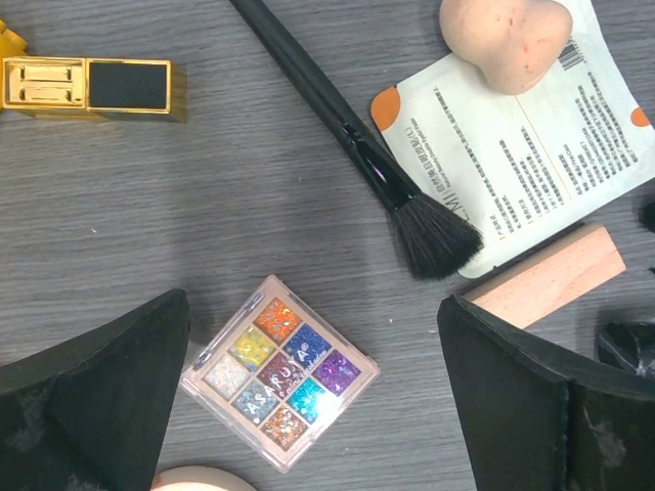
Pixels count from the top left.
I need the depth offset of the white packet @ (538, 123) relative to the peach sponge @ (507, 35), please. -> 2.9 cm
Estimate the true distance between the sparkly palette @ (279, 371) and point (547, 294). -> 13.1 cm
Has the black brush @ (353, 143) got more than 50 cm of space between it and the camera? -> No
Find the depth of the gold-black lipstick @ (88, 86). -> 19.0 cm
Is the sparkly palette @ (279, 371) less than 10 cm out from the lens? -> No
